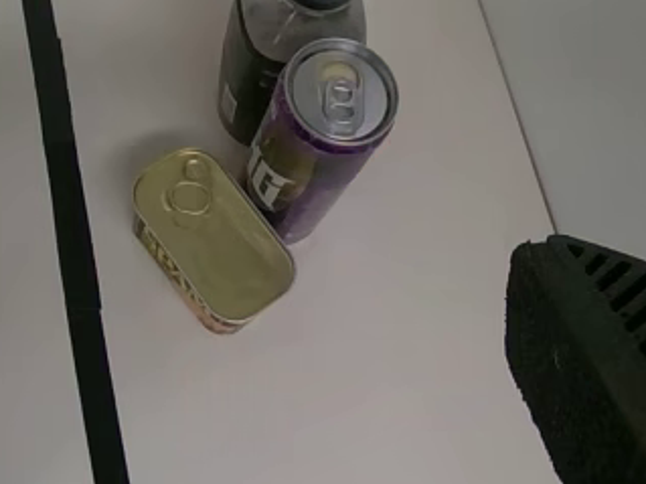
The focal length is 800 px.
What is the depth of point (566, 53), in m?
0.51
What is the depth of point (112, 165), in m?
0.49
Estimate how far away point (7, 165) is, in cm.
47.4
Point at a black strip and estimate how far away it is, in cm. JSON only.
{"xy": [75, 254], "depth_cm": 46.4}
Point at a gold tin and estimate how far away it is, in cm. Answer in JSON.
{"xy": [213, 237], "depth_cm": 43.6}
